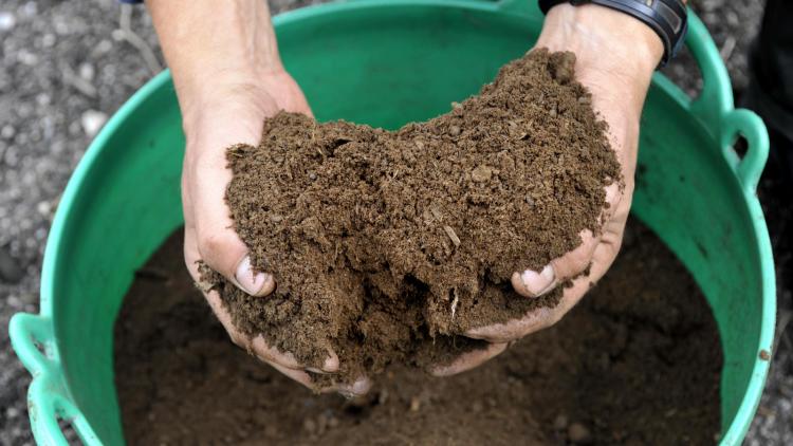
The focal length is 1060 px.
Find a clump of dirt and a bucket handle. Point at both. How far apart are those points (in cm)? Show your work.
Clump of dirt: pixel (415, 218), depth ≈ 49.1 cm
Bucket handle: pixel (724, 109), depth ≈ 58.6 cm
Offset in the image plane ≈ 18.3 cm
Depth offset = 58.6 − 49.1 = 9.5 cm
Straight-line distance = √(offset in the image plane² + depth offset²) = √(18.3² + 9.5²) = 20.6 cm
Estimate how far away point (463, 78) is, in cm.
74.3
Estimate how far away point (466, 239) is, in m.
0.49
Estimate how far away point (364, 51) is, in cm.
72.3
